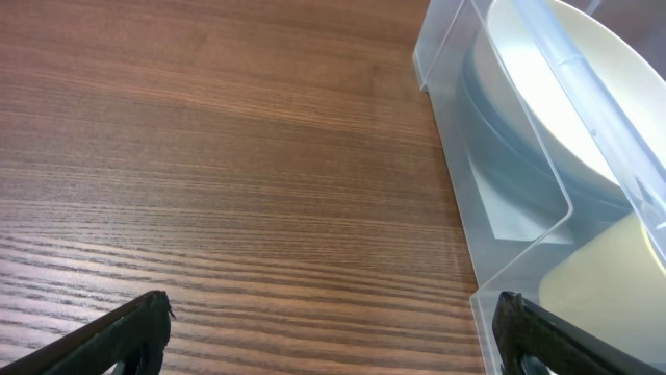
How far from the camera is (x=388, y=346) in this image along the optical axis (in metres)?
0.192

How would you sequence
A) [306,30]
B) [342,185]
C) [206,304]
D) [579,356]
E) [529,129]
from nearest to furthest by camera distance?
1. [579,356]
2. [206,304]
3. [529,129]
4. [342,185]
5. [306,30]

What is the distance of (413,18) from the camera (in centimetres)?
41.8

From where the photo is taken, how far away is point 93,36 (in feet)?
0.940

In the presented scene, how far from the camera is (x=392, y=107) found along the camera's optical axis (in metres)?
0.312

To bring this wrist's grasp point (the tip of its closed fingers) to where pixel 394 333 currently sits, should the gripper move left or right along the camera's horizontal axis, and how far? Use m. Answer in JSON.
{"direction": "right", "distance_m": 0.036}

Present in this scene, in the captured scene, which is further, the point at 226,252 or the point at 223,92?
the point at 223,92

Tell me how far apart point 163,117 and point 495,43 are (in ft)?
0.787

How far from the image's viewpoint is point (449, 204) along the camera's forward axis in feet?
0.852

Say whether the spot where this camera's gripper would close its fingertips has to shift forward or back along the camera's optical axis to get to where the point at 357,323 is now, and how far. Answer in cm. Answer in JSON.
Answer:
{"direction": "forward", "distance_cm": 10.1}

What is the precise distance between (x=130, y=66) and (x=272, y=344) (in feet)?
0.812

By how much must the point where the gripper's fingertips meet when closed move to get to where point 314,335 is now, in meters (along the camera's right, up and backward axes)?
(-0.010, -0.048, -0.092)

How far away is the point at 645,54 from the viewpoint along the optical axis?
0.351 m

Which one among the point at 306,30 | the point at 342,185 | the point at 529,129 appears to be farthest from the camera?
the point at 306,30

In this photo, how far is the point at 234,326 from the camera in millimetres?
182

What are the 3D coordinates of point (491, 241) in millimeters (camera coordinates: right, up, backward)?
(114, -38, -243)

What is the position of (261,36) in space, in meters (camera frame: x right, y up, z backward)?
(-0.072, 0.150, -0.333)

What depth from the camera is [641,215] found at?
10.7cm

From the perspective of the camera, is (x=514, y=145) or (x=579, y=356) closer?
(x=579, y=356)

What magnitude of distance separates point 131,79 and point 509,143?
0.288m

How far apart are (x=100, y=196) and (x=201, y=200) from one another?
6.0cm

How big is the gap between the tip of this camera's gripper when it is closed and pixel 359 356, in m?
0.109

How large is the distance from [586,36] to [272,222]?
324mm

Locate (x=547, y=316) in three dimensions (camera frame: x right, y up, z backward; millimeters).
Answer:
(48, -29, -76)

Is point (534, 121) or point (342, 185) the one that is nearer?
point (534, 121)

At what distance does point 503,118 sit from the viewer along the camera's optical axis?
0.221 meters

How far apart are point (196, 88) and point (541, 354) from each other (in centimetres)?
28.4
